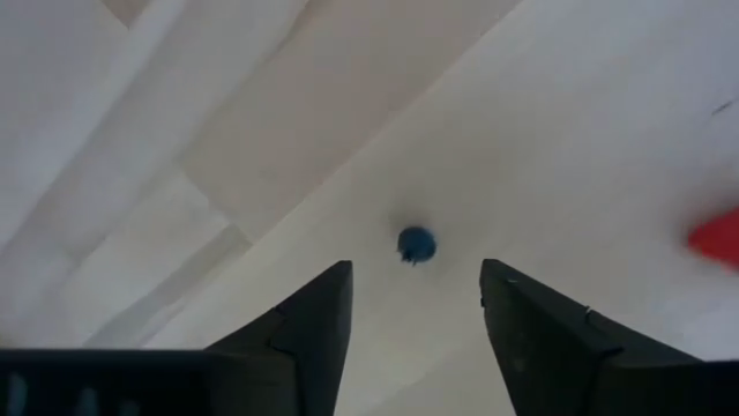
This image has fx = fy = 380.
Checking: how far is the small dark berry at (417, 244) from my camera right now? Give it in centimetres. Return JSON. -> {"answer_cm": 14.6}
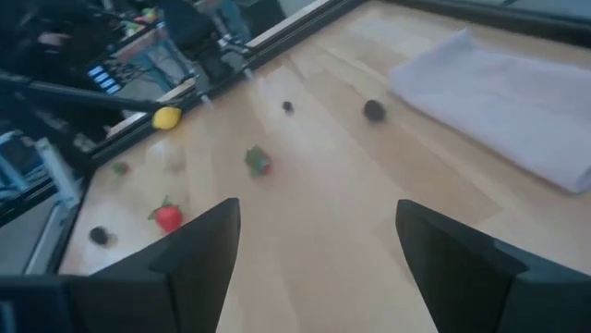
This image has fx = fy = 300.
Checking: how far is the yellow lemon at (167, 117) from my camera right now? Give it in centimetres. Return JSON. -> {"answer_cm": 62.0}
